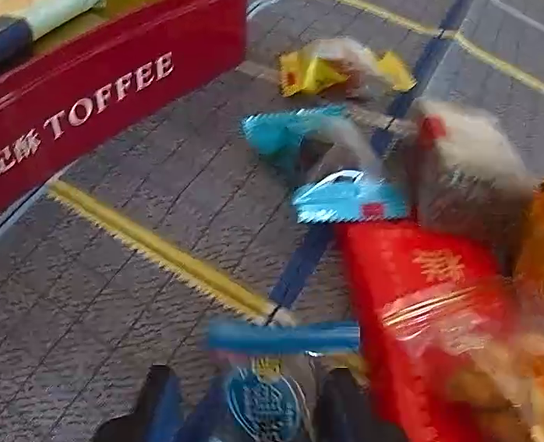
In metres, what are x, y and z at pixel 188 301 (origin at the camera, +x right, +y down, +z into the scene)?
(-0.026, 0.025, 0.149)

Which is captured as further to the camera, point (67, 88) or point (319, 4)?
point (319, 4)

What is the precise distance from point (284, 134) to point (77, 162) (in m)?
0.084

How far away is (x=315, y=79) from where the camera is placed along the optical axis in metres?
0.209

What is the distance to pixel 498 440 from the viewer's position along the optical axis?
0.338 ft

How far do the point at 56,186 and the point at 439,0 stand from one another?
0.294 m

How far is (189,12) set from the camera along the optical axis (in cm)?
18.3

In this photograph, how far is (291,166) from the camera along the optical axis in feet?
0.566

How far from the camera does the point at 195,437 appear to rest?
4.80 inches

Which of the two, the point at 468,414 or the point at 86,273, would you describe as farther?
the point at 86,273

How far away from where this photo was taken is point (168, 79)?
199 mm

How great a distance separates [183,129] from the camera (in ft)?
0.652

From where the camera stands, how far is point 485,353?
0.114 m

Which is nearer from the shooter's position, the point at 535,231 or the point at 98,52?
the point at 535,231

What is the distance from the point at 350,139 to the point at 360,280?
0.168 feet

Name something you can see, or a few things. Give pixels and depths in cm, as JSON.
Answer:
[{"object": "tin", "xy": [13, 164], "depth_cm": 15.7}, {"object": "small blue-wrapped snack", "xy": [270, 414], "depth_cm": 10.5}]

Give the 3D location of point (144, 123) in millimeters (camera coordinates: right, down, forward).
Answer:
(-55, -43, 200)

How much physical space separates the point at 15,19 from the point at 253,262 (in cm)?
20.1
